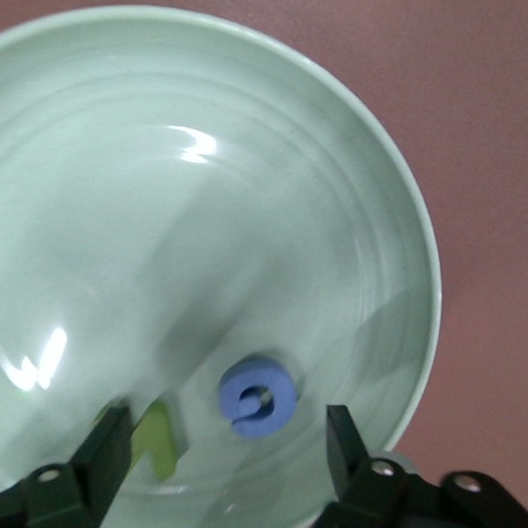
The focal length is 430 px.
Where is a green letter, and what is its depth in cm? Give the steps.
Position in the image: (156, 439)
Endpoints: (154, 475), (156, 400)
Size in pixels = √((156 − 154)² + (475 − 400)²) = 75 px
Physical size ≈ 3.1 cm
Distance from the camera = focal length × physical size ÷ size in pixels = 430 × 3.1 ÷ 75 = 17.8 cm
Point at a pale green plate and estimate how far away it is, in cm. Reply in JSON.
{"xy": [122, 198], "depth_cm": 15.5}
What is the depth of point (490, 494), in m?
0.10
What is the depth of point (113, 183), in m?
0.15
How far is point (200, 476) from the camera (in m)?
0.18
